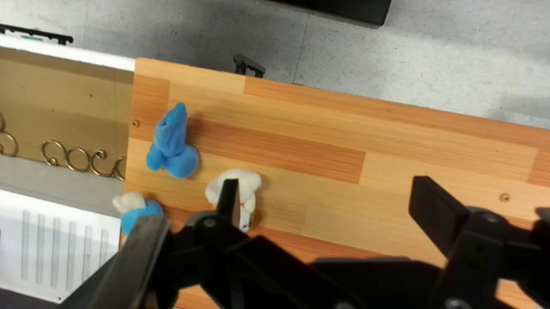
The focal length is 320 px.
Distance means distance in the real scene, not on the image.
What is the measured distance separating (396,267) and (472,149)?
0.760 feet

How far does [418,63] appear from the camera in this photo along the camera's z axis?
802 millimetres

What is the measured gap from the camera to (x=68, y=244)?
1.152 ft

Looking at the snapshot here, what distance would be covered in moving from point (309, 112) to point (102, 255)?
0.904 feet

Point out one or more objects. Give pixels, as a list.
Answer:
- bear plush toy [245, 182]

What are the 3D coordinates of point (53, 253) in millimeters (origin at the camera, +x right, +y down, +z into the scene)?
(-249, 111, 355)

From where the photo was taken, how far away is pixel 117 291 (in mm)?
78

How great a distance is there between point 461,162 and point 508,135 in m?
0.042

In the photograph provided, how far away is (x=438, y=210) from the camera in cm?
13.0

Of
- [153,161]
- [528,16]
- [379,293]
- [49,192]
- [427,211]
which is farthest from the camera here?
[528,16]

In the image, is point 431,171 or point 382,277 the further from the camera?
point 431,171

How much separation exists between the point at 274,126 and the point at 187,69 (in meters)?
0.098

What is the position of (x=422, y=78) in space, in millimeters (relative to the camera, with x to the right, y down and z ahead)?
(377, -197, 807)

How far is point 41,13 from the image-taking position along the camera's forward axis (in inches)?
35.88

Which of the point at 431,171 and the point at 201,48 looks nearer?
the point at 431,171

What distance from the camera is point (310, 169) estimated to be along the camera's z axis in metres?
0.298

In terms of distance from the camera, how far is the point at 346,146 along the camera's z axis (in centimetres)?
28.9

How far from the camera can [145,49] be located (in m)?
0.889
